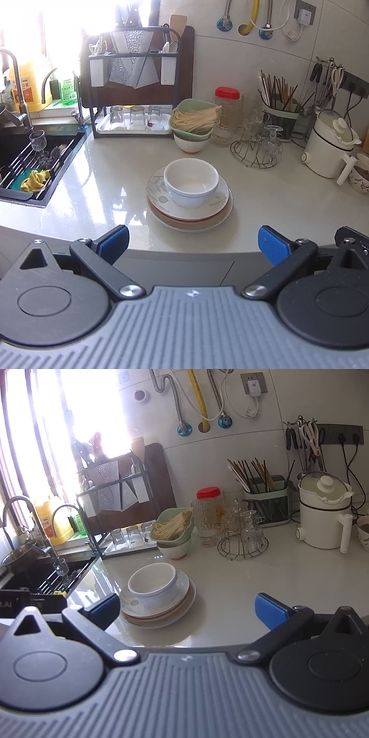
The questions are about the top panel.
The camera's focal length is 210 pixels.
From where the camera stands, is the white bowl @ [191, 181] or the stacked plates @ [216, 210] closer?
Pretty sure it's the stacked plates.
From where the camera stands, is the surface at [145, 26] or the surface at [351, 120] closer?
Pretty sure it's the surface at [145, 26].
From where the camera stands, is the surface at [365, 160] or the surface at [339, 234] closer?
Pretty sure it's the surface at [339, 234].
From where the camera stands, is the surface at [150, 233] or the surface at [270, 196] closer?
Pretty sure it's the surface at [150, 233].
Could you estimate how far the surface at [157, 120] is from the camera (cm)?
Estimated at 75.5 cm.
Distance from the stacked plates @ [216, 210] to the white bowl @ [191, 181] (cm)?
It comes to 11.2 cm.
